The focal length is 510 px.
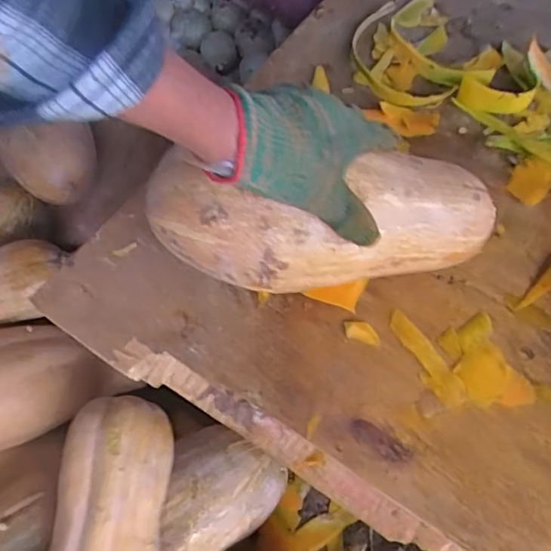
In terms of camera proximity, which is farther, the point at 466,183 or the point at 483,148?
the point at 483,148

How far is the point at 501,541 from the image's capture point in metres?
0.370

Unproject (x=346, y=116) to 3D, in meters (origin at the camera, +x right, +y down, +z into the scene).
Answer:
(0.048, -0.107, 0.345)

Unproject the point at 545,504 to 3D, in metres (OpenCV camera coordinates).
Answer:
(0.200, 0.170, 0.381)

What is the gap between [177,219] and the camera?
381 mm

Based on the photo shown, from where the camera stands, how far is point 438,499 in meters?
0.383

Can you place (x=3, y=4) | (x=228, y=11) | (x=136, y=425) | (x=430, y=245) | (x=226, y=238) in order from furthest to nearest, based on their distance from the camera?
(x=228, y=11), (x=136, y=425), (x=430, y=245), (x=226, y=238), (x=3, y=4)

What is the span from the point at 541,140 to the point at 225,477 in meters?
0.511

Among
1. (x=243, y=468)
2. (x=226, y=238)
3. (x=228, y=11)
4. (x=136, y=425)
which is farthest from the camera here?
(x=228, y=11)

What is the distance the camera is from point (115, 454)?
0.504 m

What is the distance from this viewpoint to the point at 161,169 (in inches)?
15.31

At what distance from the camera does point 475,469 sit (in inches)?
15.44

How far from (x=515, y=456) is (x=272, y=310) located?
0.228 m

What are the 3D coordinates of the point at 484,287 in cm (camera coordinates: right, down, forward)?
(19.1, 1.1, 46.8)

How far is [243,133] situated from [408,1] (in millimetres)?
514

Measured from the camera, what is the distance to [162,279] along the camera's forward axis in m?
0.476

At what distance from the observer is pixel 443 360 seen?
0.436 meters

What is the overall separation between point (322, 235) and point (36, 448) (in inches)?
19.16

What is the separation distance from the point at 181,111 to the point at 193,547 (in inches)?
18.85

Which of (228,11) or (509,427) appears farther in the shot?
(228,11)

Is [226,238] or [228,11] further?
[228,11]

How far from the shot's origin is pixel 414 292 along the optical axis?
0.468 m

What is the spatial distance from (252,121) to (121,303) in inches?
9.06
